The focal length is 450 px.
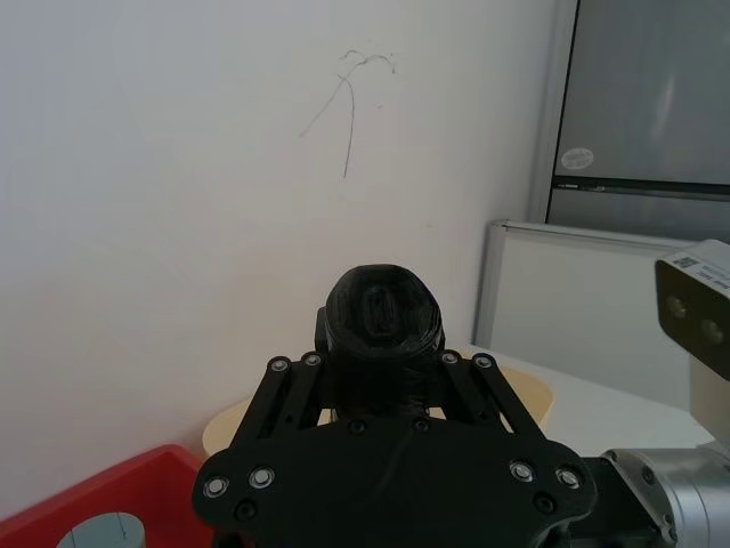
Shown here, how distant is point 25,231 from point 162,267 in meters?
0.100

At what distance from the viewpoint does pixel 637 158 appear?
1033mm

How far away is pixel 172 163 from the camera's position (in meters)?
0.354

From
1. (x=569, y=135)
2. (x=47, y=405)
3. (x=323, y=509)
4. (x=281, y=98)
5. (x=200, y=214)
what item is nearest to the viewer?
(x=323, y=509)

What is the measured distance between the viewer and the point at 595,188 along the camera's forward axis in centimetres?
109.4

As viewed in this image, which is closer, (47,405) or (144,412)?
(47,405)

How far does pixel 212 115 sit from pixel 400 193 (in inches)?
12.02

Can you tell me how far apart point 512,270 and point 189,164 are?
71.6 centimetres

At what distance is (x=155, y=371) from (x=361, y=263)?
0.284 metres

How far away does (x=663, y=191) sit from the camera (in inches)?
40.28

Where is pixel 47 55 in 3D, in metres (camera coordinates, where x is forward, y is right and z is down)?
(0.274, -0.196, -0.130)

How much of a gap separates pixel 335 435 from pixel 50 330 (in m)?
0.291

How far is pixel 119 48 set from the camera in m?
0.303

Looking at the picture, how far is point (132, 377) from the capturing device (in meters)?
0.372

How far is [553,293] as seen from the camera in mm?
888

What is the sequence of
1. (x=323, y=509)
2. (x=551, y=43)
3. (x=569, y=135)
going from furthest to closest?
(x=569, y=135), (x=551, y=43), (x=323, y=509)

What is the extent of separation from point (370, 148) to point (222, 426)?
1.138 feet

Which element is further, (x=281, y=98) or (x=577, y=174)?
(x=577, y=174)

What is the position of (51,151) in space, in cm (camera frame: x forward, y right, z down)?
(28.8, -20.4, -7.5)

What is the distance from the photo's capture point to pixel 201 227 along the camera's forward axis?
390mm

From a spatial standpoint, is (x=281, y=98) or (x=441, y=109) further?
(x=441, y=109)

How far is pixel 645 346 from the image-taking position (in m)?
0.820

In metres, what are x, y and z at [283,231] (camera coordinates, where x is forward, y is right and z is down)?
(0.468, -0.086, -0.037)
